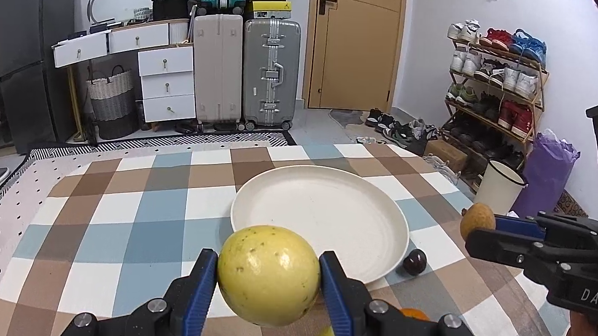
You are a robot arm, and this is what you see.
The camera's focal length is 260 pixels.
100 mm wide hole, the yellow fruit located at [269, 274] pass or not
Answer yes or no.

yes

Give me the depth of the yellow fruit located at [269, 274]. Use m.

0.098 m

